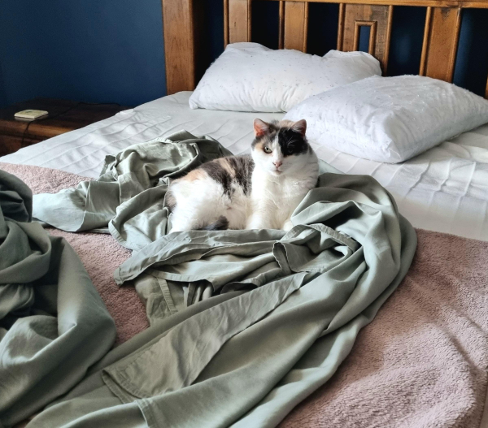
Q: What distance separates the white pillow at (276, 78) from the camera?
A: Around 2.445 m.
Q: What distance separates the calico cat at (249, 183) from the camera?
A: Around 1.842 m.
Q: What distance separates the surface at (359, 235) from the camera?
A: Around 1.607 m.
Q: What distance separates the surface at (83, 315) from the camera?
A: Around 1.411 m.
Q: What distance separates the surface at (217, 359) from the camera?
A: Around 1.406 m.
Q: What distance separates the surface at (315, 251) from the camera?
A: Around 1.625 m.
